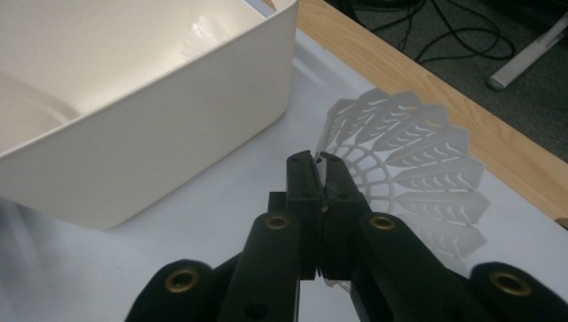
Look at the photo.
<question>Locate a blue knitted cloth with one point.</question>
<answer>I can't find the blue knitted cloth in this picture.</answer>
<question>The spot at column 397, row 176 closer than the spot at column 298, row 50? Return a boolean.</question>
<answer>True</answer>
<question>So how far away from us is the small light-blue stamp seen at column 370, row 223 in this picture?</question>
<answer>No small light-blue stamp in view, so I can't say.</answer>
